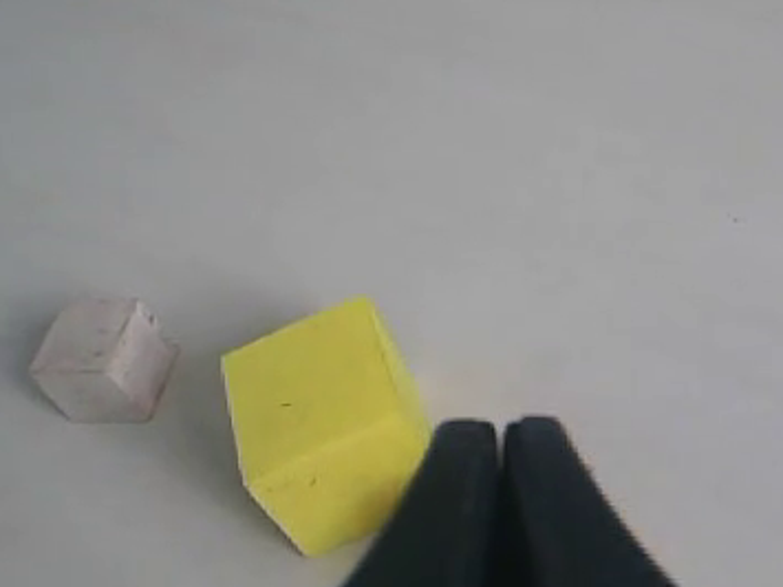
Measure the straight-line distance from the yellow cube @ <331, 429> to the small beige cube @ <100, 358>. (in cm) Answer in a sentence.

The Euclidean distance from the yellow cube @ <331, 429> to the small beige cube @ <100, 358> measures 14.2 cm.

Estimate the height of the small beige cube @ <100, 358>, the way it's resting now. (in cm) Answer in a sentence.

As it sits, the small beige cube @ <100, 358> is 4.0 cm tall.

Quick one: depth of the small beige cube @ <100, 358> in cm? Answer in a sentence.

The camera sees the small beige cube @ <100, 358> at a depth of 46.7 cm.

